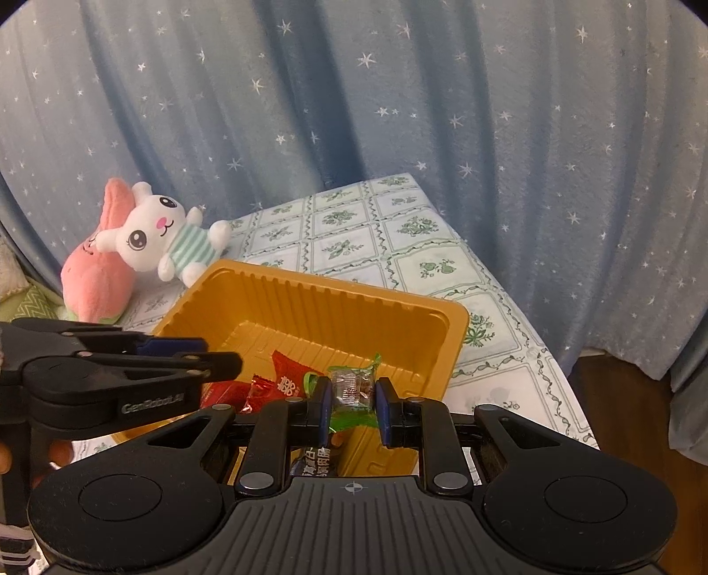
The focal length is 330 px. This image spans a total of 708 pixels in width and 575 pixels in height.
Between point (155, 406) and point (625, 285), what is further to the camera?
point (625, 285)

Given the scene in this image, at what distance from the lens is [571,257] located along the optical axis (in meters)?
0.608

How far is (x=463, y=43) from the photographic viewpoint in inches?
16.43

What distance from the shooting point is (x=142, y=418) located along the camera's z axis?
112 mm

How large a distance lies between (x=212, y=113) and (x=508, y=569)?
733 mm

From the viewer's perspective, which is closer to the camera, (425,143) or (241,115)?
(241,115)

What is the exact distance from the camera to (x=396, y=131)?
1.747 ft

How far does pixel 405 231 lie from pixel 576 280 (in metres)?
0.502

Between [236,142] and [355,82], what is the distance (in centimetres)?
27.4

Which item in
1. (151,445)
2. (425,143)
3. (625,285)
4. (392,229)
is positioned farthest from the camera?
(625,285)

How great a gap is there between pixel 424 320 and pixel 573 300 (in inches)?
25.64

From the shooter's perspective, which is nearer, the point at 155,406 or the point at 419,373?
the point at 155,406

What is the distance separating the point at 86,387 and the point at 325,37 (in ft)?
1.974

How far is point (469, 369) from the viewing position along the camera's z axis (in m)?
0.256

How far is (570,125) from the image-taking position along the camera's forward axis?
43.0 centimetres

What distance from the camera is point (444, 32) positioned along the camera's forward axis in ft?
1.328

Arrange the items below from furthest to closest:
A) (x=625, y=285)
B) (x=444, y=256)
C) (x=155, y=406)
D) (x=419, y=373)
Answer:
1. (x=625, y=285)
2. (x=444, y=256)
3. (x=419, y=373)
4. (x=155, y=406)

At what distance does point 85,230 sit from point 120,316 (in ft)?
2.162

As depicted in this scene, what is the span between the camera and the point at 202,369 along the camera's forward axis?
166mm

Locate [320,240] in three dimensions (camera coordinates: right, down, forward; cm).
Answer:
(-4.4, -8.9, 44.7)

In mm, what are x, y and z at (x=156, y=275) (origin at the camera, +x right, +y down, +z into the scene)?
(-349, -55, 515)

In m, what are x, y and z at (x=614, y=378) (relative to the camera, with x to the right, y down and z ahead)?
(0.927, 0.256, 0.883)

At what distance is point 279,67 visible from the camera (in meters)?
0.421
